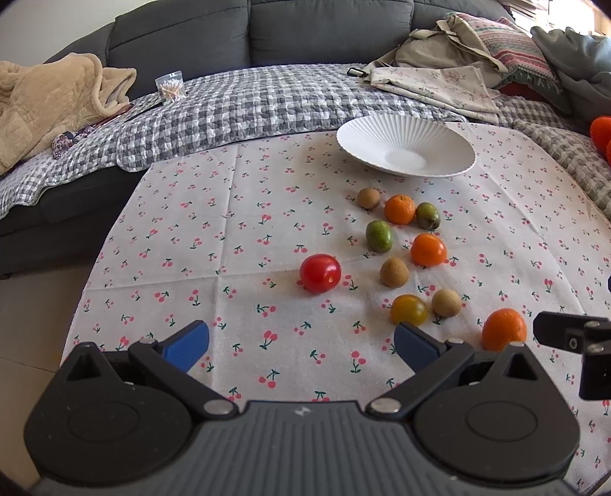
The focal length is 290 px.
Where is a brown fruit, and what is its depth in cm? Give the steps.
Pixel: (393, 272)
Edge pixels: (383, 263), (404, 284)
Size in pixels = √((404 − 383)² + (284 − 263)²) = 30 px
Physical size ≈ 2.8 cm
Depth = focal length × physical size / size in pixels = 290 × 2.8 / 30 = 27.1 cm
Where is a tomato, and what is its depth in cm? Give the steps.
Pixel: (319, 271)
Edge pixels: (301, 280), (339, 265)
Size in pixels = √((339 − 301)² + (280 − 265)²) = 41 px
Physical size ≈ 3.7 cm
Depth = focal length × physical size / size in pixels = 290 × 3.7 / 41 = 26.2 cm
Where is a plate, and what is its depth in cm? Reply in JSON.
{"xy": [400, 145], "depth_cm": 43.2}
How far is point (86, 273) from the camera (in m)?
0.719
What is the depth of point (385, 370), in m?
0.209
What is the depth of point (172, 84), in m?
0.573
